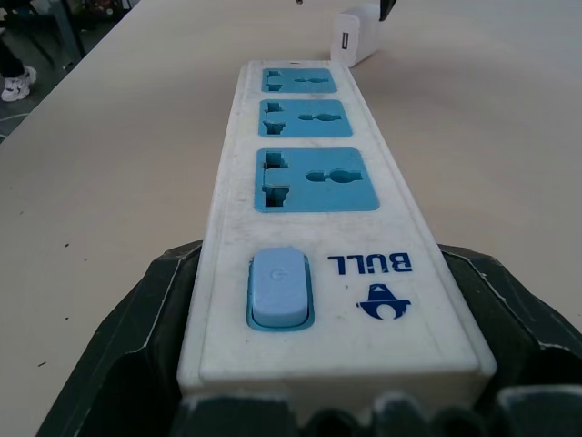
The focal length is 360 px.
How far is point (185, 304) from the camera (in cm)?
7.2
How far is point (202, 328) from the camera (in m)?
0.06
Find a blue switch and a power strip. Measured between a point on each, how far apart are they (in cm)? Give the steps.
Blue switch: at (279, 281), depth ≈ 6.8 cm
Power strip: at (328, 304), depth ≈ 6.8 cm
Offset in the image plane ≈ 1.0 cm
Depth offset = 6.8 − 6.8 = 0.0 cm
Straight-line distance = √(offset in the image plane² + depth offset²) = √(1.0² + 0.0²) = 1.0 cm
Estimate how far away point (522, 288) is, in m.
0.07
